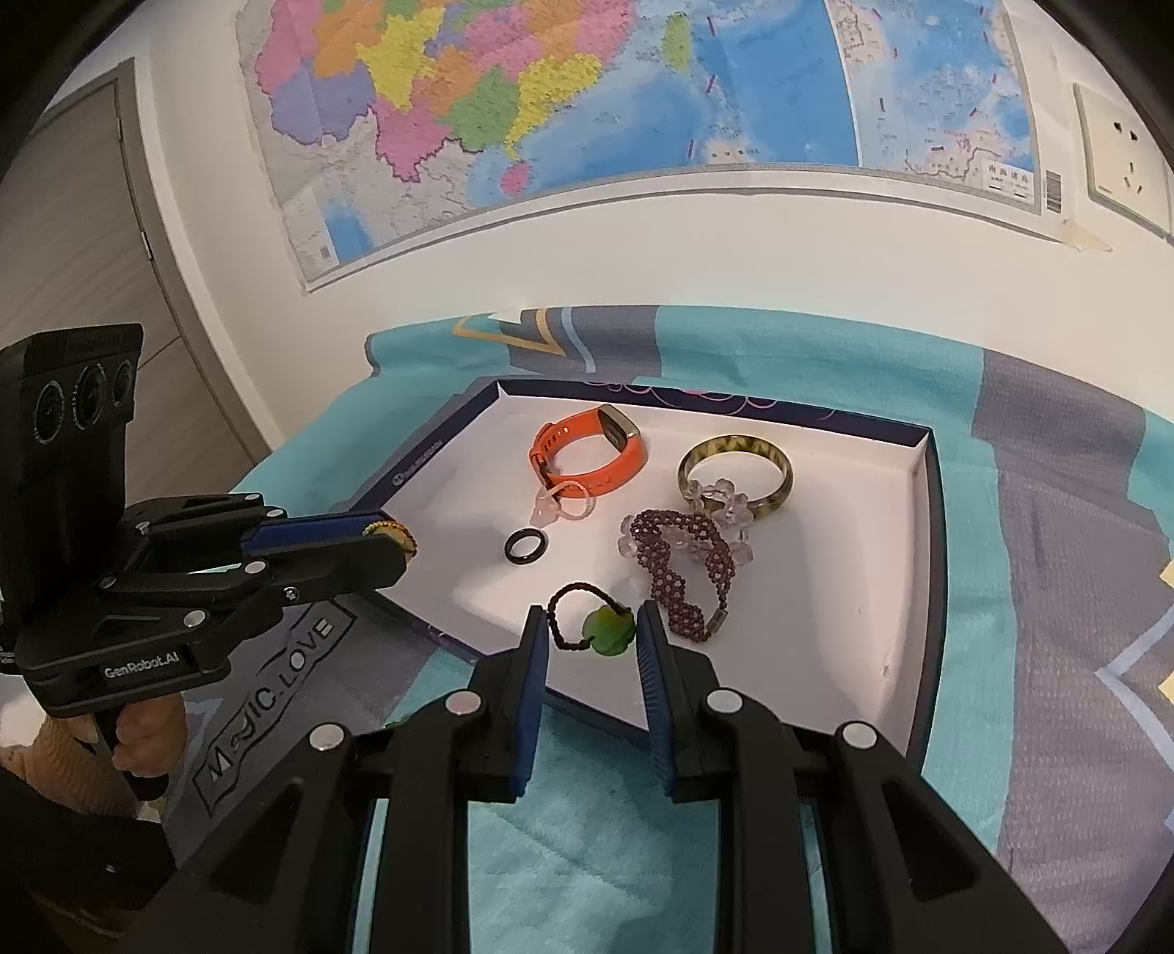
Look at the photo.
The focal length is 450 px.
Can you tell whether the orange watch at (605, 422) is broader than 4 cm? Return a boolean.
true
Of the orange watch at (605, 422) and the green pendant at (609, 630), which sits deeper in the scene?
the orange watch
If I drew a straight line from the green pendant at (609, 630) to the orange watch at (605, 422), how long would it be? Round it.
7 in
